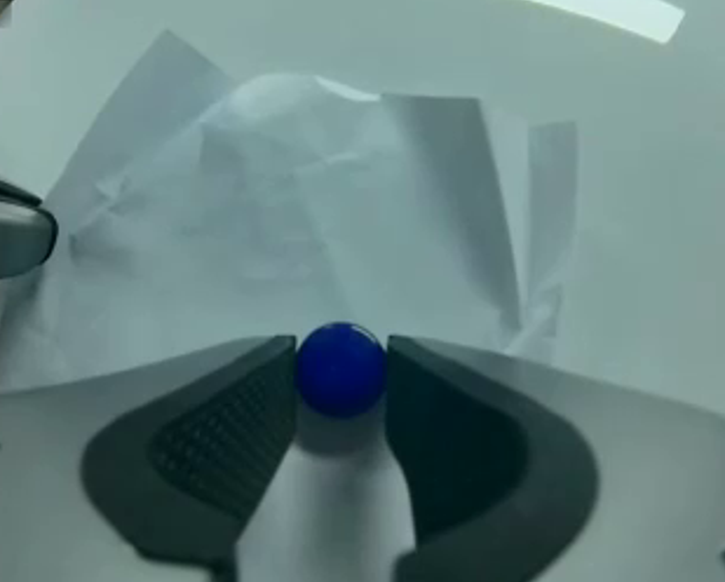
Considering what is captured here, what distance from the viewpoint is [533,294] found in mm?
122

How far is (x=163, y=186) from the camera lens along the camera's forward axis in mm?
133

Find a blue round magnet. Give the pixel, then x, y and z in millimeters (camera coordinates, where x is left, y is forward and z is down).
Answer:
(341,369), at (7, 122, 26)

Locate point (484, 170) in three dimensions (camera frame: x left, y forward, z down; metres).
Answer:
(-0.047, 0.125, -0.043)

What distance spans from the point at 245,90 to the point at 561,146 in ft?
0.46

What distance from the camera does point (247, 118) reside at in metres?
0.13

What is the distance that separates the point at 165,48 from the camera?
14.5 cm

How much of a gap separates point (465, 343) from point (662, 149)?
12.4cm

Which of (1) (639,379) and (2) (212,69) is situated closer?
(1) (639,379)

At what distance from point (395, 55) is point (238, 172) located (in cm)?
9.0

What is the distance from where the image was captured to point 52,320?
129 mm

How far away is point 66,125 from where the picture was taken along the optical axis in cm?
14.3

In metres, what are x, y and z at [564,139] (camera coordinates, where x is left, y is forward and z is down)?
(-0.086, 0.128, -0.057)

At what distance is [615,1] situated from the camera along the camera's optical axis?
5.28 inches

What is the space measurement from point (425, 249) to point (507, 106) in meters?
0.07

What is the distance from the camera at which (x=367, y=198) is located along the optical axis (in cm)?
12.6
